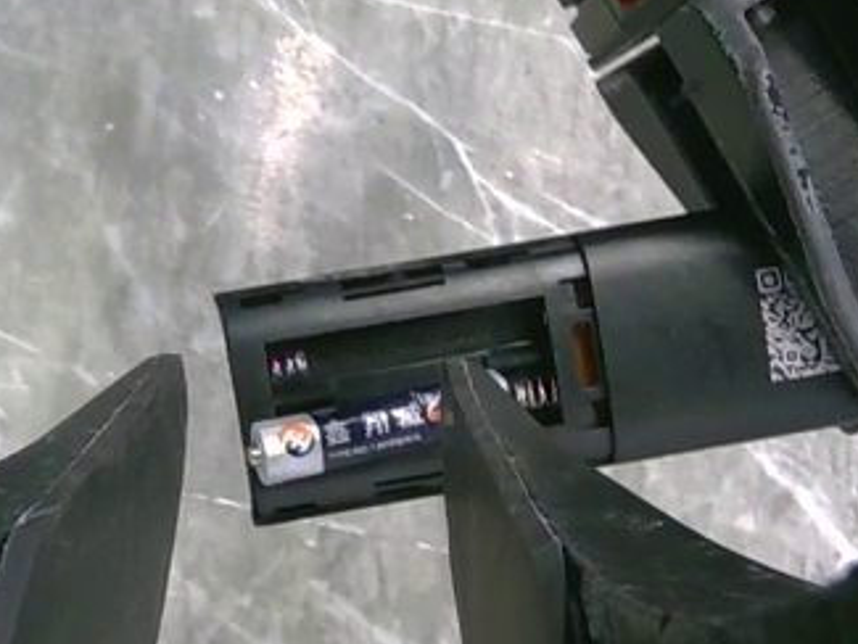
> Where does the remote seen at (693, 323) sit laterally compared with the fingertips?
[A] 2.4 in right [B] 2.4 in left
A
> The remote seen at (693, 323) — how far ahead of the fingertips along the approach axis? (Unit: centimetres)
1.9 cm
